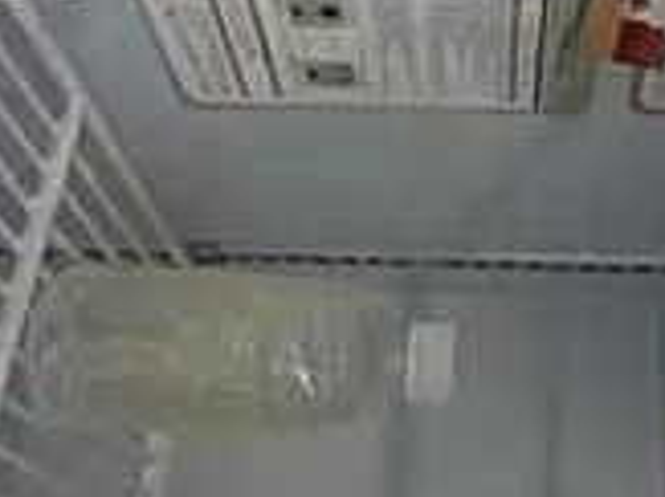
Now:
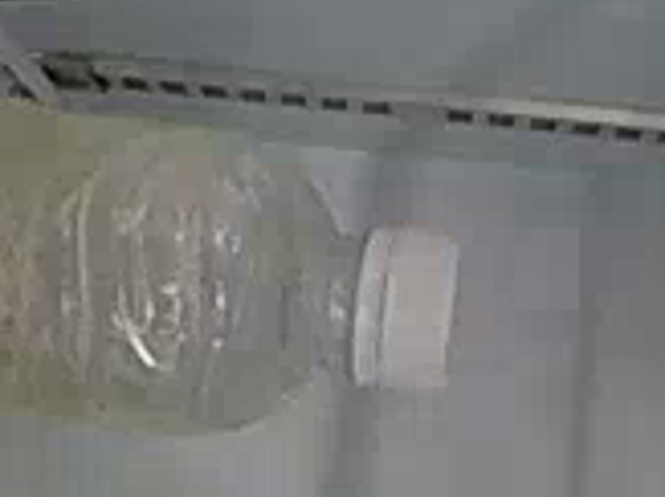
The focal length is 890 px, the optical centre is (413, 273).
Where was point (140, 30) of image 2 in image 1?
[253, 226]
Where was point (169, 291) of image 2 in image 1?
[316, 358]
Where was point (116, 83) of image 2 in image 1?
[232, 258]
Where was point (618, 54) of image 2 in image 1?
[544, 220]
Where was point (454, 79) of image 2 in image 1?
[448, 241]
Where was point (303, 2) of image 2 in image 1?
[354, 204]
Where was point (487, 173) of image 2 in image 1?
[475, 298]
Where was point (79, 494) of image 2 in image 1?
out of view
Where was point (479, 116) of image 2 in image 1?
[466, 262]
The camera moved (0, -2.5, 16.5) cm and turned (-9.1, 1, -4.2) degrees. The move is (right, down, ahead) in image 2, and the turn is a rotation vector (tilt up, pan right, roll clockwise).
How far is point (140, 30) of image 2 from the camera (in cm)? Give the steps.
In image 1: (253, 226)
Lens distortion: small
Corrected for the turn = (253, 226) rotated by (9.1, -1, 4.2) degrees = (242, 69)
Parallax in x = 242 - 140 = 102 px
Pixels from centre = 242 - 413 = -171 px
Depth = (focal length * move right - pixels from centre * move ahead) / parallax = (890 * 0 - (-171) * 16.5) / 102 = (0 - (-2821.5)) / 102 = 2821.5 / 102 = 27.7 cm
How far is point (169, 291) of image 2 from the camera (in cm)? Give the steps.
In image 1: (316, 358)
Lens distortion: small
Corrected for the turn = (316, 358) rotated by (9.1, -1, 4.2) degrees = (300, 209)
Parallax in x = 300 - 169 = 131 px
Pixels from centre = 300 - 413 = -113 px
Depth = (focal length * move right - pixels from centre * move ahead) / parallax = (890 * 0 - (-113) * 16.5) / 131 = (0 - (-1864.5)) / 131 = 1864.5 / 131 = 14.2 cm
